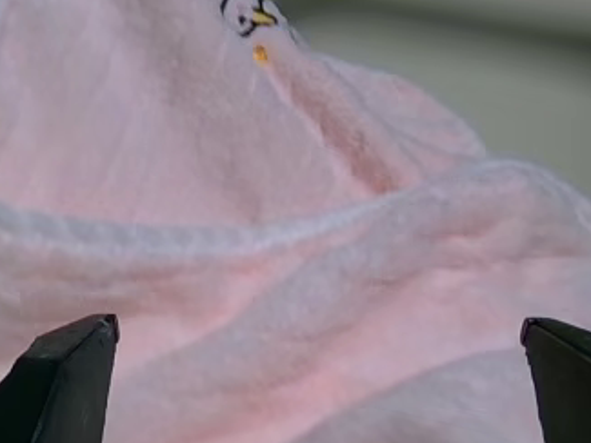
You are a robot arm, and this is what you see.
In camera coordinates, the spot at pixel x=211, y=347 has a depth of 20 centimetres.
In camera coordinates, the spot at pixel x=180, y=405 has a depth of 19 centimetres.
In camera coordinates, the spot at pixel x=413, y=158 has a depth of 29 centimetres.
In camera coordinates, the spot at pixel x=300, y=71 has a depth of 29 centimetres.
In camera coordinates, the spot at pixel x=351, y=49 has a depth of 42 centimetres.
